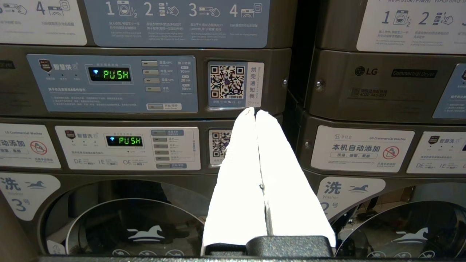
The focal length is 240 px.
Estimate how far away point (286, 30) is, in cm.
41.3
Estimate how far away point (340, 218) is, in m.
0.607
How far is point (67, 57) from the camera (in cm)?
40.1
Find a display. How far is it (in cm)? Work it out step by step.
Pixel: (102, 74)
Opposite edges: (89, 74), (130, 74)
Span in pixels = 130 - 89 = 41 px
Actual span ≈ 7.0 cm
Depth = focal length × actual span / span in pixels = 240 × 7.0 / 41 = 41.0 cm
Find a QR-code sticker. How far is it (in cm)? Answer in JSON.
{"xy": [219, 135], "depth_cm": 48.9}
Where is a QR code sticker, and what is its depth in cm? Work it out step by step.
Pixel: (227, 75)
Opposite edges: (210, 81), (244, 82)
Span in pixels = √((244 - 210)² + (82 - 81)²) = 34 px
Actual span ≈ 6.3 cm
Depth = focal length × actual span / span in pixels = 240 × 6.3 / 34 = 44.5 cm
